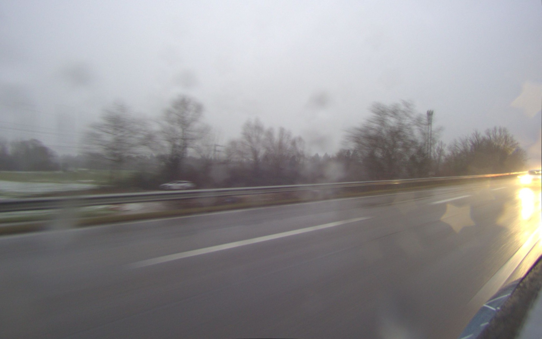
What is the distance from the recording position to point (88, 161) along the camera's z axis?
36006 mm

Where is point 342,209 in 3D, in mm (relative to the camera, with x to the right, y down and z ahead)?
(2790, 1528, 10347)

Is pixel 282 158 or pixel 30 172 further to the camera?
pixel 282 158

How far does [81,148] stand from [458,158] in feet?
193

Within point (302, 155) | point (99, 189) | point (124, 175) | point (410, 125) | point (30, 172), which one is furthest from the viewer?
point (302, 155)

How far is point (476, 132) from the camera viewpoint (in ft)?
164

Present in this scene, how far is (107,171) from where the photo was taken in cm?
4182

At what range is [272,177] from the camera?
67307 millimetres

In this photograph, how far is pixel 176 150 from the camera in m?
50.7

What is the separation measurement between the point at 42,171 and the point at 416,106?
4216 cm

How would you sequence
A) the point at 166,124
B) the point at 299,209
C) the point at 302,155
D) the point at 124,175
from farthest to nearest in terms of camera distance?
the point at 302,155 → the point at 166,124 → the point at 124,175 → the point at 299,209

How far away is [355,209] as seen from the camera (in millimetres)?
10344

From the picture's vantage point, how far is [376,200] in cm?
1354

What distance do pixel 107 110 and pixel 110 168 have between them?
7.92 m

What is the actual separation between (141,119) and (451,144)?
54.8m

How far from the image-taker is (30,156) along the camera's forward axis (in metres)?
28.9

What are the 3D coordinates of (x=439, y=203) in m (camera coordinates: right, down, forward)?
(7.36, 1.54, 11.96)

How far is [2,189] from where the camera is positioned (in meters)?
38.1

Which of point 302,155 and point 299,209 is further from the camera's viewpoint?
point 302,155

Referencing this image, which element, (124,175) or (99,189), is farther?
(124,175)

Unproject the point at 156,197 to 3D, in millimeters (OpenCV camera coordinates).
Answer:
(-3666, 976, 9268)

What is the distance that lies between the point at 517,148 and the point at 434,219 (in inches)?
3295

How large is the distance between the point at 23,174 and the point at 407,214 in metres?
32.1
